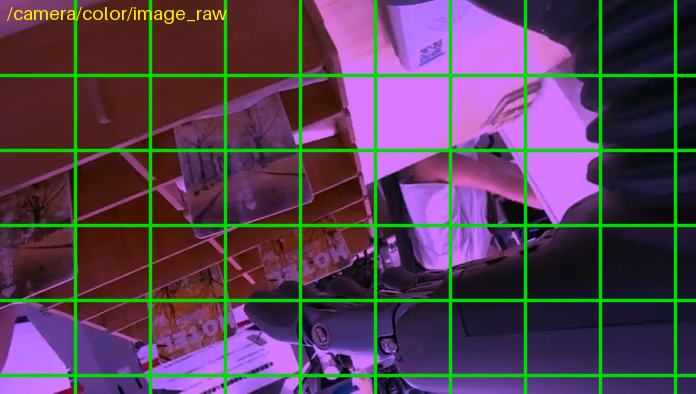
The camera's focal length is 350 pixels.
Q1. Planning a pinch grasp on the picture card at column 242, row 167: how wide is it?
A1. 0.050 m

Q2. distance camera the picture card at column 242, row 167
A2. 0.150 m

